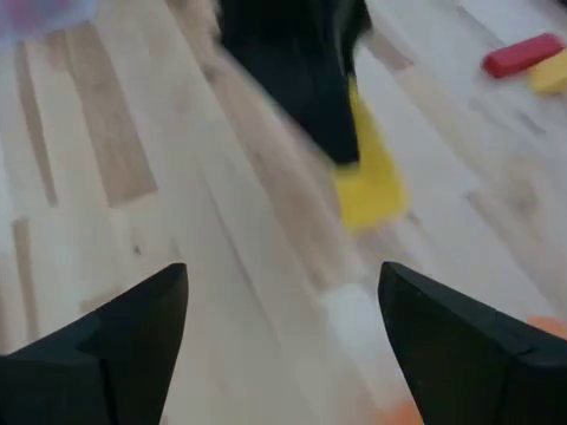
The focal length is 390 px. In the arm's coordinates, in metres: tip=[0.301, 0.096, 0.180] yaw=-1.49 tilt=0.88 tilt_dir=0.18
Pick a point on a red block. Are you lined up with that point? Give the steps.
Red block: pixel (522, 54)
Where the gripper would land, going straight down: (292, 371)
Gap right in the picture ≈ 0.244 m
Gap up in the picture ≈ 0.289 m
Picture right, in the arm's axes = (cos(yaw), sin(yaw)) = (cos(-1.49), sin(-1.49)) = (0.081, -0.997)
Picture up, in the arm's axes = (-sin(yaw), cos(yaw)) = (0.997, 0.081)
Move = gap right × picture right + gap up × picture up = 0.244 × (0.081, -0.997) + 0.289 × (0.997, 0.081) = (0.308, -0.220) m
Target = tip + move = (0.301, 0.096) + (0.308, -0.220) = (0.609, -0.124) m
Length of the move = √(0.308² + (-0.220)²) = 0.379 m
Lined up (within 0.02 m)? 0.379 ≥ 0.02, so no
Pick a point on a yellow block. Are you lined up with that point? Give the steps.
Yellow block: pixel (559, 70)
Where the gripper would land, going straight down: (292, 371)
Gap right in the picture ≈ 0.268 m
Gap up in the picture ≈ 0.263 m
Picture right, in the arm's axes = (cos(yaw), sin(yaw)) = (cos(-1.49), sin(-1.49)) = (0.081, -0.997)
Picture up, in the arm's axes = (-sin(yaw), cos(yaw)) = (0.997, 0.081)
Move = gap right × picture right + gap up × picture up = 0.268 × (0.081, -0.997) + 0.263 × (0.997, 0.081) = (0.284, -0.246) m
Target = tip + move = (0.301, 0.096) + (0.284, -0.246) = (0.585, -0.150) m
Length of the move = √(0.284² + (-0.246)²) = 0.376 m
Lined up (within 0.02 m)? 0.376 ≥ 0.02, so no
